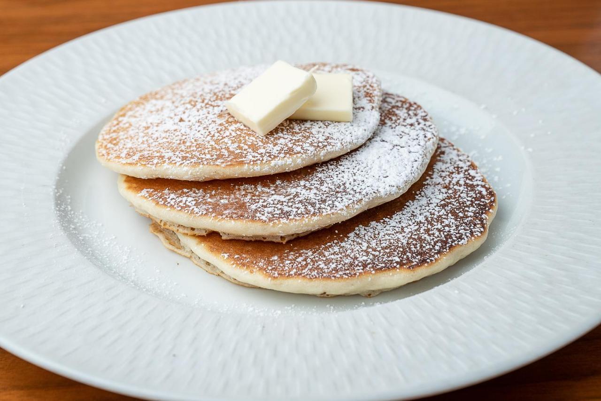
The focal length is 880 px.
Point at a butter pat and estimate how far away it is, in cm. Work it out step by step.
Position in the image: (272, 98)
Endpoints: (236, 118), (309, 73)
Apparent span = sqrt((309 - 236)^2 + (118 - 73)^2) = 86 px
Real span: about 3.2 cm
Depth = focal length * real span / apparent span = 880 * 3.2 / 86 = 32.7 cm
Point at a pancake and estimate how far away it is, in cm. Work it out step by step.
Position in the image: (365, 238)
Endpoints: (170, 247), (495, 206)
Apparent span = sqrt((495 - 170)^2 + (247 - 206)^2) = 328 px
Real span: about 11.5 cm
Depth = focal length * real span / apparent span = 880 * 11.5 / 328 = 30.9 cm
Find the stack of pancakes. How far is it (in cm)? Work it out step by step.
Position in the image: (297, 186)
Endpoints: (96, 153), (489, 220)
Apparent span = sqrt((489 - 96)^2 + (220 - 153)^2) = 399 px
Real span: about 14.4 cm
Depth = focal length * real span / apparent span = 880 * 14.4 / 399 = 31.8 cm
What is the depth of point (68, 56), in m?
0.414
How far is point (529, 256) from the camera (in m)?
0.299
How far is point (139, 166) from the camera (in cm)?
31.8
